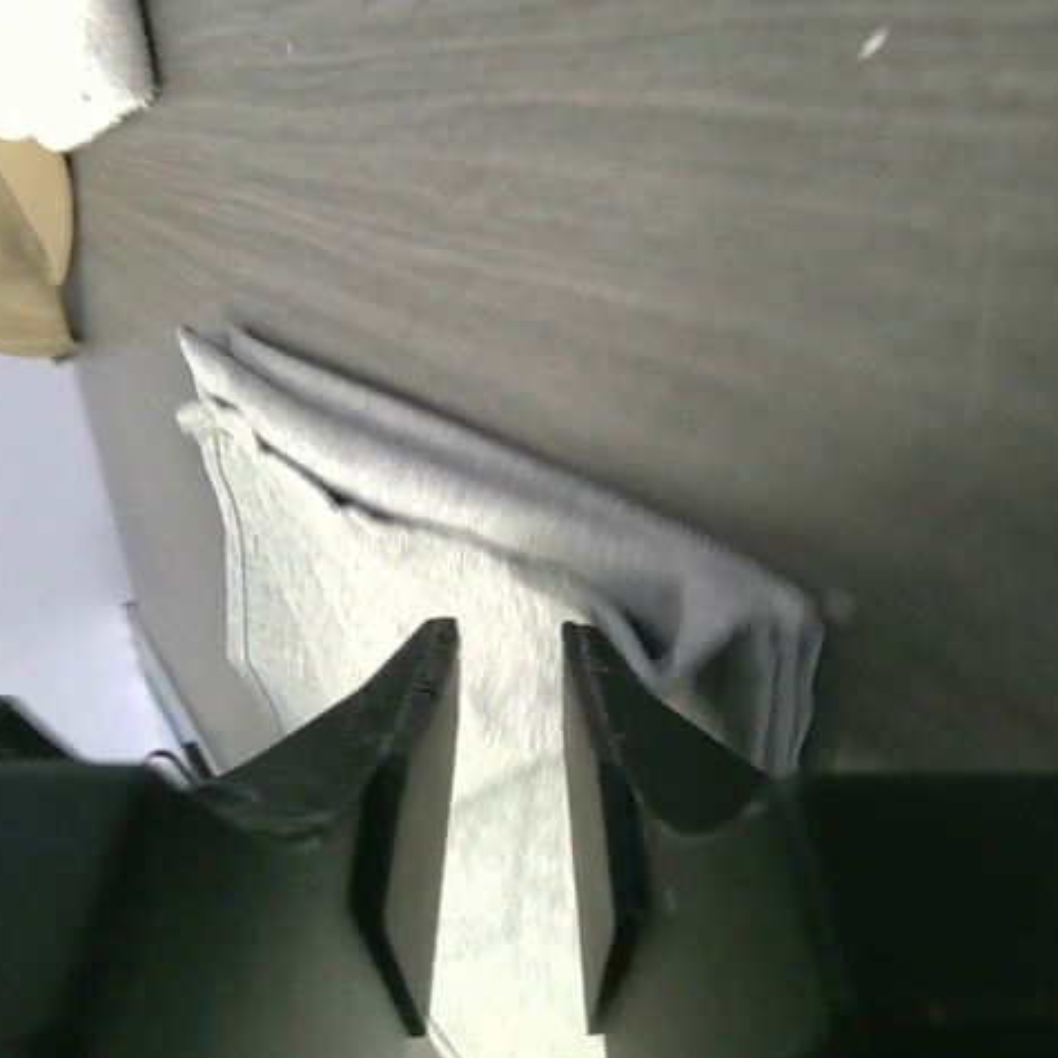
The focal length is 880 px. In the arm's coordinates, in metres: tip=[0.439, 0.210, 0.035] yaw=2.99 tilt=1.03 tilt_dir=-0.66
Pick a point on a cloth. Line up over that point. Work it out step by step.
Cloth: pixel (377, 517)
Where the gripper would land: (596, 606)
Error right in the picture: about -0.068 m
Error up in the picture: about -0.005 m, ignoring height (the point only appears above the landing spot because of the viewpoint)
Picture right, in the arm's axes = (cos(yaw), sin(yaw)) = (cos(2.99), sin(2.99)) = (-0.989, 0.151)
Picture up, in the arm's axes = (-sin(yaw), cos(yaw)) = (-0.151, -0.989)
Move = error right * picture right + error up * picture up = -0.068 * (-0.989, 0.151) + (-0.005) * (-0.151, -0.989) = (0.068, -0.005) m
Goal = tip + move = (0.439, 0.210) + (0.068, -0.005) = (0.507, 0.205) m
Distance to move = sqrt(0.068^2 + (-0.005)^2) = 0.068 m
Already lined up (within 0.02 m)? 0.068 >= 0.02, so no
